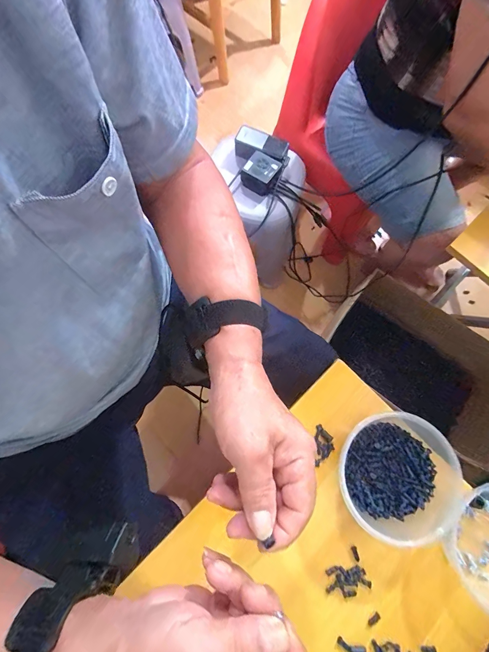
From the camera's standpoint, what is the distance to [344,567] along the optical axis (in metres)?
0.374

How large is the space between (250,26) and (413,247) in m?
1.713

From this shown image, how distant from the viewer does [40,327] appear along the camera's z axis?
0.736 feet

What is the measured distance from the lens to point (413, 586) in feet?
1.218

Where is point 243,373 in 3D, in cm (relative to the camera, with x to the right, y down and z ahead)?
(0.0, 3.7, 23.5)

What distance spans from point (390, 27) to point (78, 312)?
79.6 cm

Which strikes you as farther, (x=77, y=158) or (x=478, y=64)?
(x=478, y=64)

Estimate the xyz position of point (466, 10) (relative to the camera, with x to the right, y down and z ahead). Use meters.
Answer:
(0.337, -0.478, 0.463)

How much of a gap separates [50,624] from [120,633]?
50 millimetres

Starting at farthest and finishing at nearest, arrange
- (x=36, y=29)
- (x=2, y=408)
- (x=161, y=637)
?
(x=2, y=408)
(x=161, y=637)
(x=36, y=29)

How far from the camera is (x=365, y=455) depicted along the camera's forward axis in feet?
1.294

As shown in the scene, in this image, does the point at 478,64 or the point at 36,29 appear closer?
the point at 36,29

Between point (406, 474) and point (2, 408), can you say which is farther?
point (406, 474)

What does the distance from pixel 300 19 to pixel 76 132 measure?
192.1 centimetres

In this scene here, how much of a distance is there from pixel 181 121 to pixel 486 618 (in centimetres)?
62.6

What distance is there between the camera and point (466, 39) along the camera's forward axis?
1.572ft

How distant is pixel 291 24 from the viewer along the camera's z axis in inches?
58.68

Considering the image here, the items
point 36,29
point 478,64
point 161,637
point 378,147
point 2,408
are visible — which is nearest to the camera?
point 36,29

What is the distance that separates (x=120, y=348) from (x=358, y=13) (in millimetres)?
876

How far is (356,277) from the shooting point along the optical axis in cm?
105.1

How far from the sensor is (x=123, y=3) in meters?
0.184

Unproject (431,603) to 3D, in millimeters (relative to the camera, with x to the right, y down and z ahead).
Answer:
(225, 333, 367)

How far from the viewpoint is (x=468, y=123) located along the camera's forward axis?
1.859ft
